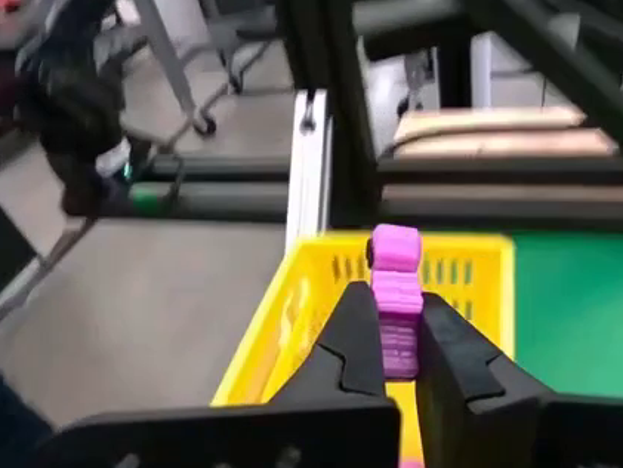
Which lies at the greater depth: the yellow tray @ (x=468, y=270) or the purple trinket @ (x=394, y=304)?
the yellow tray
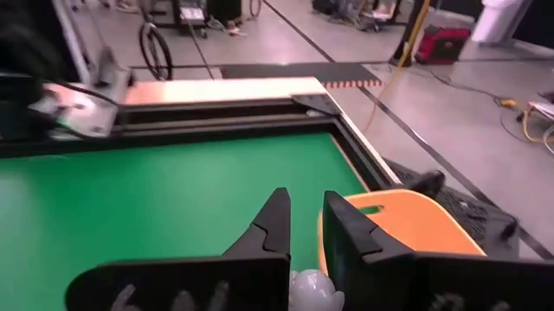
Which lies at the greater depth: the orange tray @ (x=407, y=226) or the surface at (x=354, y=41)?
the surface at (x=354, y=41)
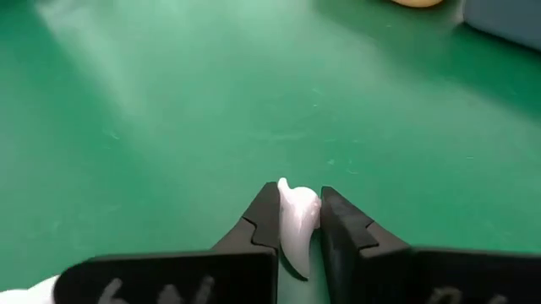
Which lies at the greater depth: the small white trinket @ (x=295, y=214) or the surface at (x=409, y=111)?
the surface at (x=409, y=111)
